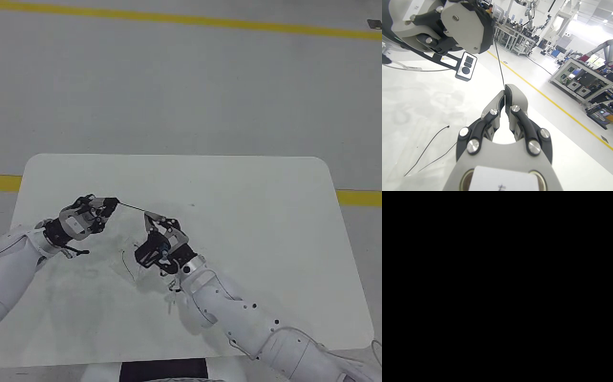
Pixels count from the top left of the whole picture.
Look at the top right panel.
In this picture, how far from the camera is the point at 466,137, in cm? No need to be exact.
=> Depth: 7 cm.
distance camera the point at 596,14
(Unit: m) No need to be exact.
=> 3.93 m or so.
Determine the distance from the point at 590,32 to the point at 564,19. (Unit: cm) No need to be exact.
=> Close to 145 cm.
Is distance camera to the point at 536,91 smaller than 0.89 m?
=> Nope
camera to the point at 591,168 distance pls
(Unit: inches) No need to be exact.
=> Its depth is about 12 in.
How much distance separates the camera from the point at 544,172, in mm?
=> Approximately 46 mm.
